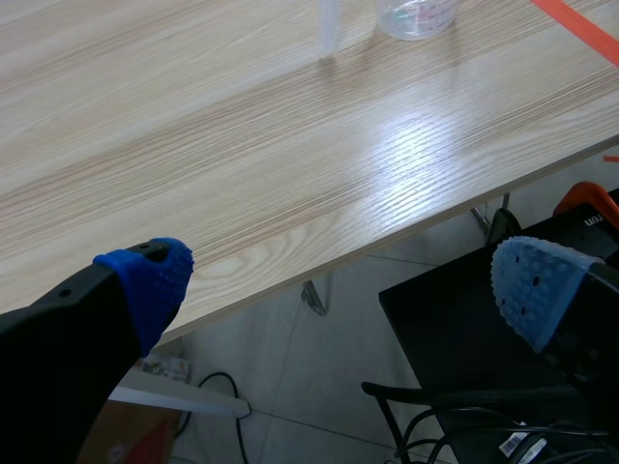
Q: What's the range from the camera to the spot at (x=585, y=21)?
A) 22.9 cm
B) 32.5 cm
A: B)
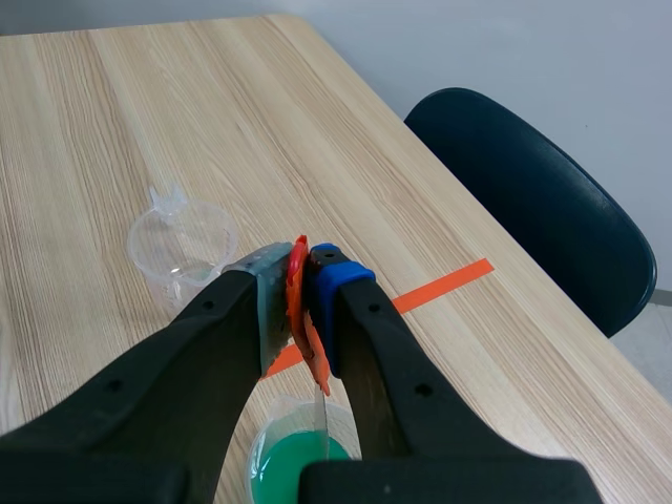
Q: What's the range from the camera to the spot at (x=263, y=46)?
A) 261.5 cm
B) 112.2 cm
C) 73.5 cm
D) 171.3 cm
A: C)
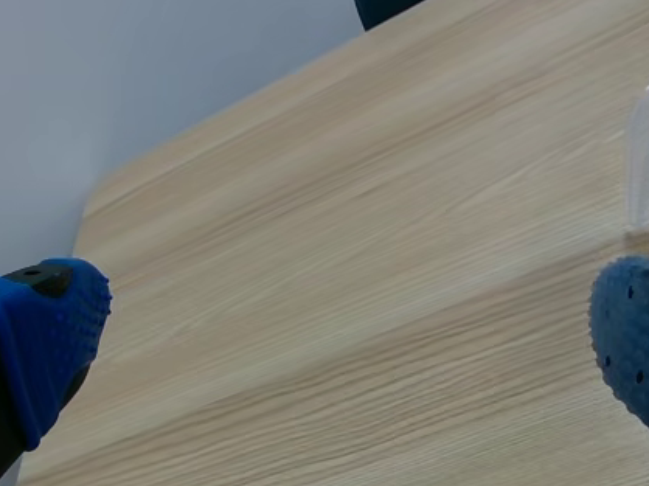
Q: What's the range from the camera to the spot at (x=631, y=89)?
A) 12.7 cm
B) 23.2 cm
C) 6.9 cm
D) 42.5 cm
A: D)
